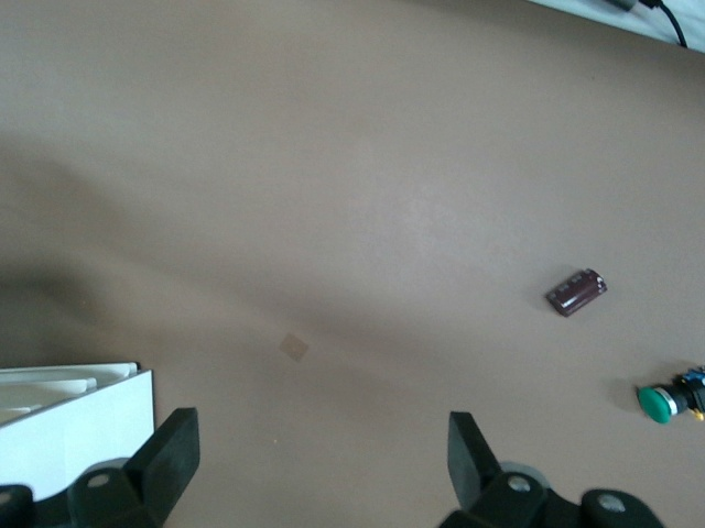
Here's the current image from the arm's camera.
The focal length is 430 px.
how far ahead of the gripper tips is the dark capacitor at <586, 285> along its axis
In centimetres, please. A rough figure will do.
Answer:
28 cm
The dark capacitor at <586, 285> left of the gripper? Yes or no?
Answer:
no
